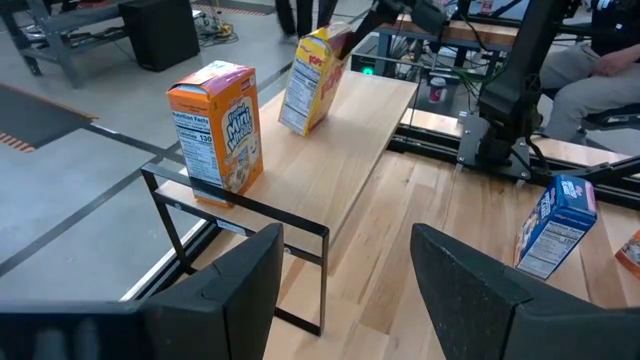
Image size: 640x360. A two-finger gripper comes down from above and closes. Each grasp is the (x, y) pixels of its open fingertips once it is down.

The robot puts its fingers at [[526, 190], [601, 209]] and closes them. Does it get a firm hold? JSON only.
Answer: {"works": true}

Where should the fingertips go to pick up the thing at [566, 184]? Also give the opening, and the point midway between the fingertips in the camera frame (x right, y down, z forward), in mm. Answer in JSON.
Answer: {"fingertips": [[525, 199], [606, 227]], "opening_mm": 89, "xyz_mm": [300, 37, 397]}

